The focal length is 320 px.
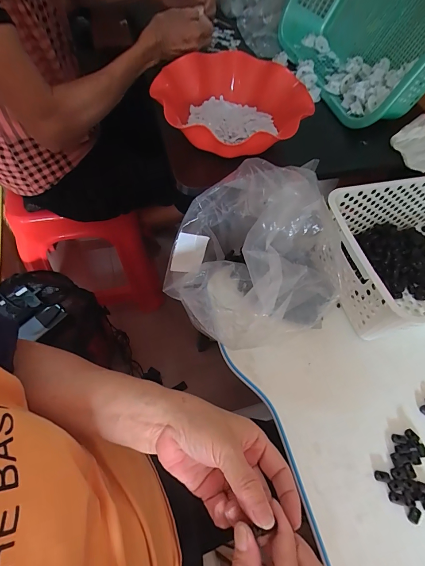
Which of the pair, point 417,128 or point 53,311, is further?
point 53,311

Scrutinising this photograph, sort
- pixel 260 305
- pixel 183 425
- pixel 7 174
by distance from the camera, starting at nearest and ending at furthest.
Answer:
1. pixel 183 425
2. pixel 260 305
3. pixel 7 174

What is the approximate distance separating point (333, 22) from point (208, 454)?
0.997 meters

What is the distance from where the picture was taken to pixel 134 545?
1.009 ft

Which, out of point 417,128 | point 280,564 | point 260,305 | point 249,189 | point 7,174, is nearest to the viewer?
point 280,564

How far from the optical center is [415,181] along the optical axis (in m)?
0.496

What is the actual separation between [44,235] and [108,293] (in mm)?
294

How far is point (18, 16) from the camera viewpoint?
2.014 ft

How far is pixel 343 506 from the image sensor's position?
35.5 centimetres

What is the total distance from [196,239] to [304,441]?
30.3 cm

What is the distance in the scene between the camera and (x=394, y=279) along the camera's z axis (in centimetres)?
51.0

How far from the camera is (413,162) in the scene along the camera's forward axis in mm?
539

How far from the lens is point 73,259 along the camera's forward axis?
1.289m

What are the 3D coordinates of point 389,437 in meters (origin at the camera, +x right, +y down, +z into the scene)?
(0.220, 0.191, 0.393)

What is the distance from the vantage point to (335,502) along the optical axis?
356mm

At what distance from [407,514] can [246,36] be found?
959mm

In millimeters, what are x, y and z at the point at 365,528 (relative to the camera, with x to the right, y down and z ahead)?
(166, 266, 343)

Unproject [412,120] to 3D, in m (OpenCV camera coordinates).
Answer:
(0.382, -0.311, 0.605)

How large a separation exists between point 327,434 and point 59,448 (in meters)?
0.306

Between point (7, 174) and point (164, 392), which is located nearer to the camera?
point (164, 392)

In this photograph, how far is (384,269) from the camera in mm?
514

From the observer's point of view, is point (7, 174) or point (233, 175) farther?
point (7, 174)

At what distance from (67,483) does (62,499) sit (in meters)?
0.010
